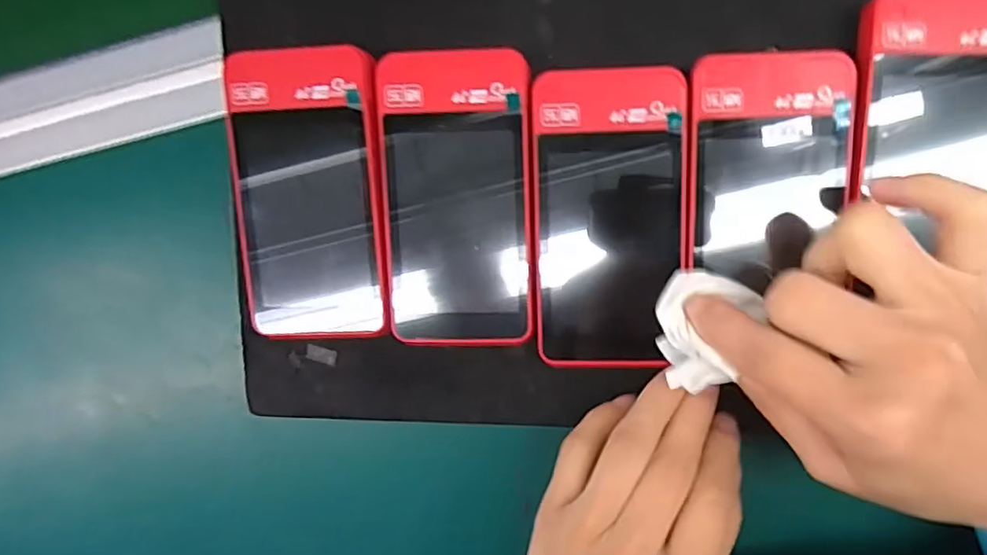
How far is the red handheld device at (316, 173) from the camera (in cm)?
26.0
